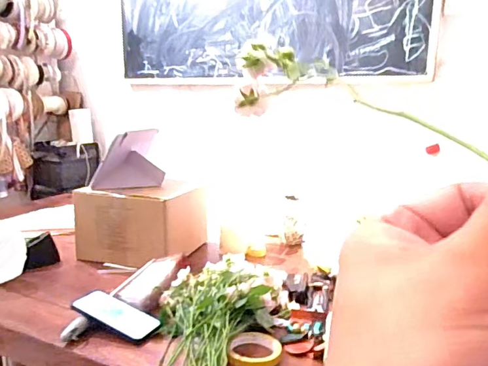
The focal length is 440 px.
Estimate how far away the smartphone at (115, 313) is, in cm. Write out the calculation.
Edges: (79, 298), (151, 334)
Actual span across the line of sight ~ 15.3 cm
Span in the image = sqrt((151 - 79)**2 + (334 - 298)**2) = 80 px
Distance from the camera = focal length * actual span / span in the image = 440 * 15.3 / 80 = 84.2 cm
